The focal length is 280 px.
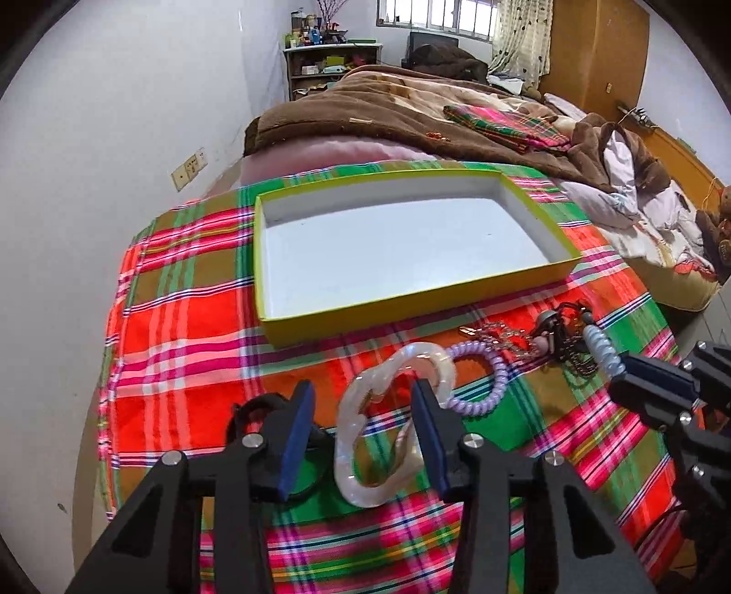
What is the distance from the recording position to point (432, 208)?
27.3cm

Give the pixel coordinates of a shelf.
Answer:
(320, 64)

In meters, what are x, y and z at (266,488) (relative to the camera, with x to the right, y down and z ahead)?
(-0.026, 0.047, 0.063)

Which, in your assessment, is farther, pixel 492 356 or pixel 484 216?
pixel 484 216

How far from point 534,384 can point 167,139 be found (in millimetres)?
1237

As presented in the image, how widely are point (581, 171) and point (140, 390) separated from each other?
0.98m

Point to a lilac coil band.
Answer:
(480, 361)

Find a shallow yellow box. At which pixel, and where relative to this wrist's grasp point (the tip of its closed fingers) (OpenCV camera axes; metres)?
[274,320], offset (-0.049, -0.031, 0.026)

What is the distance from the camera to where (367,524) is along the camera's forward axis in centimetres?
12.2

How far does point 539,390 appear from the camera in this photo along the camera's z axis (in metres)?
0.16

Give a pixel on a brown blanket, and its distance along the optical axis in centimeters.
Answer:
(389,110), 48.5 centimeters

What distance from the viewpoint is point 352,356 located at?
18.0 centimetres

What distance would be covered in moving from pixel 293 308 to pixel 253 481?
0.483 feet

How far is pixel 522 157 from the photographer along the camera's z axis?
461 mm

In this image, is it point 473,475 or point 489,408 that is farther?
point 489,408

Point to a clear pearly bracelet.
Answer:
[347, 439]

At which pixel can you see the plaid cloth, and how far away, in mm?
(183,320), 190 mm

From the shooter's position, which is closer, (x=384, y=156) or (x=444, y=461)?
(x=444, y=461)

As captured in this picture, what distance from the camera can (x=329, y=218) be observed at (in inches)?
10.28

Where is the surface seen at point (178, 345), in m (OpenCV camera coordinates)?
(-0.136, 0.023, 0.177)

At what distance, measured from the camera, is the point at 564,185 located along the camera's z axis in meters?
0.45

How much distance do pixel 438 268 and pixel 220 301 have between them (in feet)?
0.59

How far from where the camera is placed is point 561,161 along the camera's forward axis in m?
0.53
